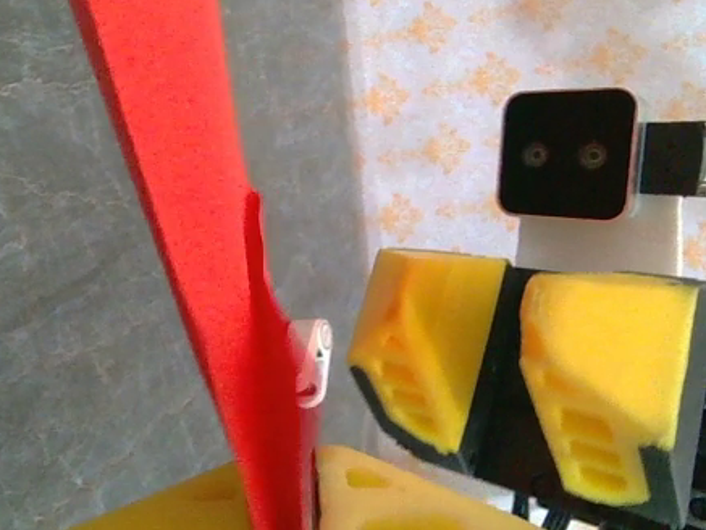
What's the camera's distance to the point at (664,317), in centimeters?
It's roughly 13.0 centimeters from the lens.
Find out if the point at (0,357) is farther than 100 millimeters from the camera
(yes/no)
yes
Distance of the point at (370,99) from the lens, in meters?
It's 0.754 meters away.
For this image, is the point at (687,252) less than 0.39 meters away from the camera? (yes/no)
no
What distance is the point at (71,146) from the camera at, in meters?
The point at (71,146) sits about 0.277 meters away.
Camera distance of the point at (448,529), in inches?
Close to 2.8 inches.
